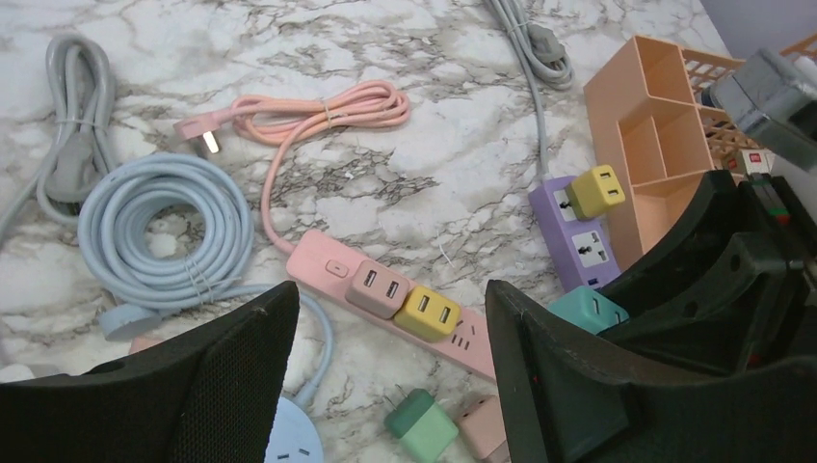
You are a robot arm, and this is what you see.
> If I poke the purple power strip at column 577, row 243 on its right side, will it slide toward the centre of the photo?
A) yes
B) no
A
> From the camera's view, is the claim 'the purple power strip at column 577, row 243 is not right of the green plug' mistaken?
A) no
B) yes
B
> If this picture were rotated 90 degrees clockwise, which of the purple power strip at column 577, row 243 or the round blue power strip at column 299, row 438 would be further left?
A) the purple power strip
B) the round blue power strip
B
